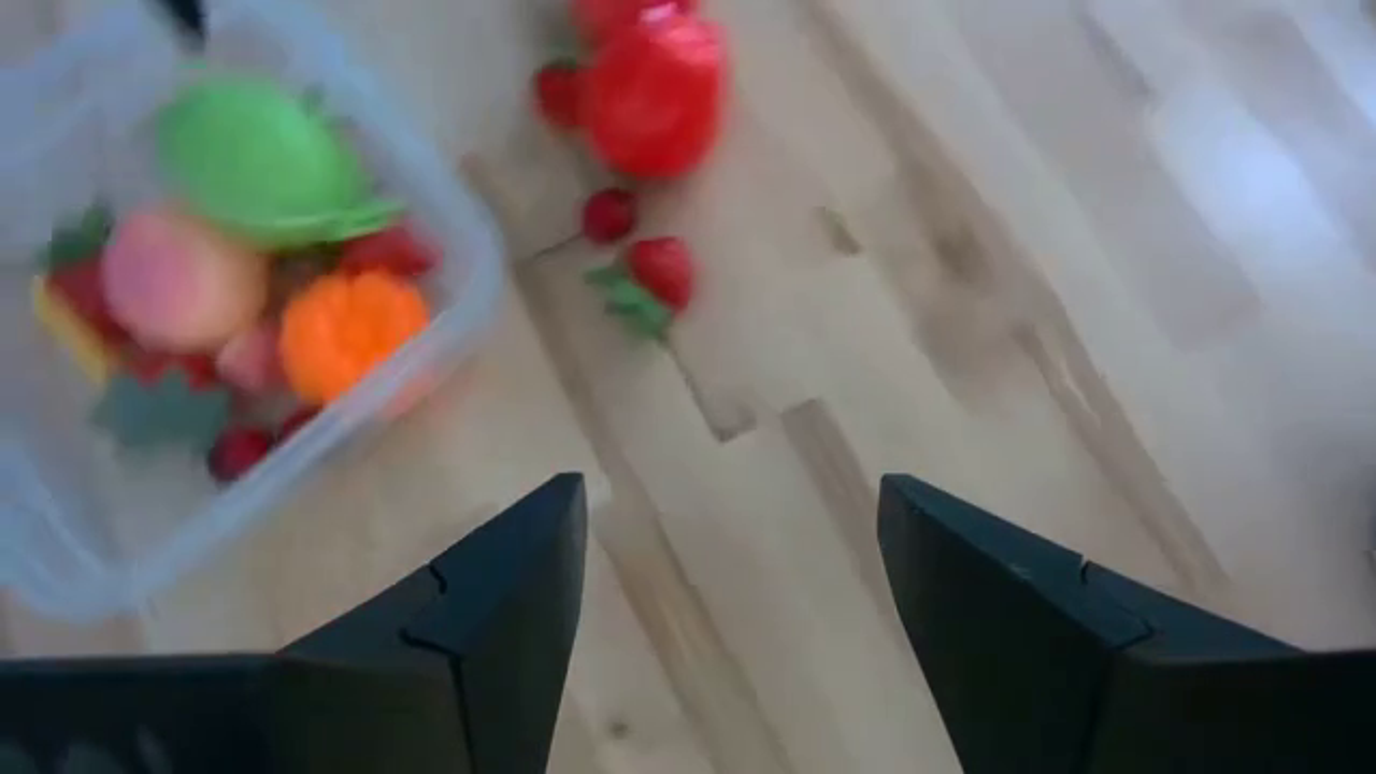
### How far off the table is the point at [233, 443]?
2.2 cm

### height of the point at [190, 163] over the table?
6.2 cm

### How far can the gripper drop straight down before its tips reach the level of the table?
15.6 cm

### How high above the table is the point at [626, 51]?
5.0 cm

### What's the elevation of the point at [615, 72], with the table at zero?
4.5 cm

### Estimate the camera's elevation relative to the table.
26.7 cm

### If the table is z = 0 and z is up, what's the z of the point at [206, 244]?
4.4 cm

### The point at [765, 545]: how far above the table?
0.0 cm

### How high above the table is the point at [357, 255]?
3.6 cm

